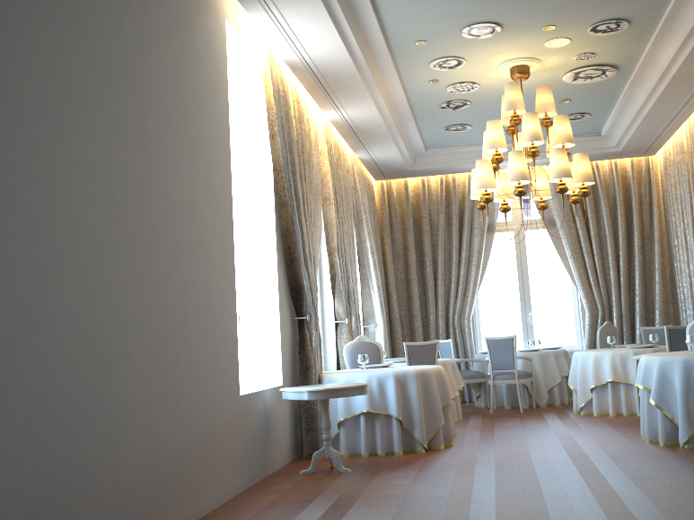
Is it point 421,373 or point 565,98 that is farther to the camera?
point 565,98

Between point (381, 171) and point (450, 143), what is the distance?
136 centimetres

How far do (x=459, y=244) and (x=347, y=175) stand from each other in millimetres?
3272

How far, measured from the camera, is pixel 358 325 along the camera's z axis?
11.1m

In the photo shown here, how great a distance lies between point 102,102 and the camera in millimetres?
4607

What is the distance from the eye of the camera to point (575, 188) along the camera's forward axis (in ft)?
30.6

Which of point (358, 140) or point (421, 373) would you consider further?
point (358, 140)

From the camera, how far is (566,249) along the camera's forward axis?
13.8 metres

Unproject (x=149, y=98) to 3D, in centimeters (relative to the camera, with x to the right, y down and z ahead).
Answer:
(-130, -107, 527)

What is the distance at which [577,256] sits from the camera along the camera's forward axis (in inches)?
538

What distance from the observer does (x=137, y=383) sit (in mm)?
4819

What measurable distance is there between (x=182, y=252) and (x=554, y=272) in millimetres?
16261

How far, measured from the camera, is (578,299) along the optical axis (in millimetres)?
14124

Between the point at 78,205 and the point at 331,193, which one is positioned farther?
the point at 331,193

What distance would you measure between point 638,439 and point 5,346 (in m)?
6.41

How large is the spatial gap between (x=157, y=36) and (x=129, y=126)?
2.93 feet

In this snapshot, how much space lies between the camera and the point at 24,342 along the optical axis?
3.70 metres

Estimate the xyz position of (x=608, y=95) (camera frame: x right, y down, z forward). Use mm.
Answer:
(3622, -2283, 10850)

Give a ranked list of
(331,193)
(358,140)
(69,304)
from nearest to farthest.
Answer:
1. (69,304)
2. (331,193)
3. (358,140)

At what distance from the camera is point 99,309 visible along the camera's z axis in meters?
4.41

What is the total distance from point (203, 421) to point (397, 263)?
902 cm

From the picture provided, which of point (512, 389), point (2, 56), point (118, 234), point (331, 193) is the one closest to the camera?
point (2, 56)

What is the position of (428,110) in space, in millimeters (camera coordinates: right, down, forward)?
(1154, -2110, 11134)
